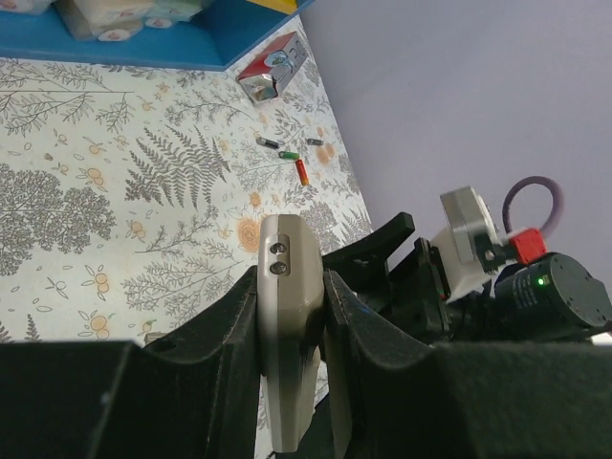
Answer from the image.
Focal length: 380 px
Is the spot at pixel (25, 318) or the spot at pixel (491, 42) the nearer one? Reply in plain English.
Comparing the spot at pixel (25, 318) and the spot at pixel (491, 42), the smaller distance from the camera belongs to the spot at pixel (25, 318).

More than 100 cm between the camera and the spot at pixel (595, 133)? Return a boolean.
false

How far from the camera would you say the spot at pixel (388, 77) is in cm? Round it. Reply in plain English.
Measured from the camera, the spot at pixel (388, 77) is 76 cm away.

